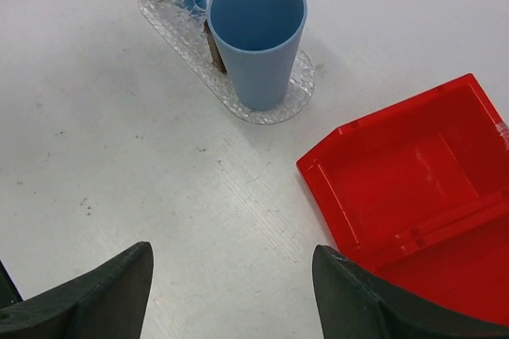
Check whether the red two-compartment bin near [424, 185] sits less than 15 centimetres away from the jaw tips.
No.
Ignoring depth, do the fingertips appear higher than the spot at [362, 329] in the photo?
Yes.
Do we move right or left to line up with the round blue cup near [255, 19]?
Right.
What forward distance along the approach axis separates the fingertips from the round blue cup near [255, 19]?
About 30.8 centimetres.
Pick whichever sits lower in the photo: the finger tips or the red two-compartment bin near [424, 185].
The finger tips.
